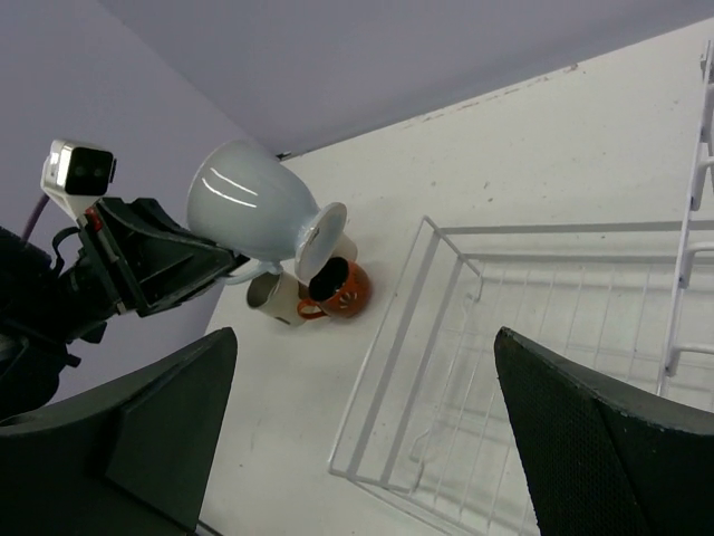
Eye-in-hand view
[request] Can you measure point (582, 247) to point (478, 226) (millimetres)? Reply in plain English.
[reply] In the real scene, point (582, 247) and point (478, 226) are separated by 114 millimetres, point to point.
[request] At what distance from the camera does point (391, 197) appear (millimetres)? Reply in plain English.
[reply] The depth of point (391, 197) is 701 millimetres.
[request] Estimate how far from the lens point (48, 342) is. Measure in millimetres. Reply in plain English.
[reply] The scene depth at point (48, 342) is 355 millimetres.
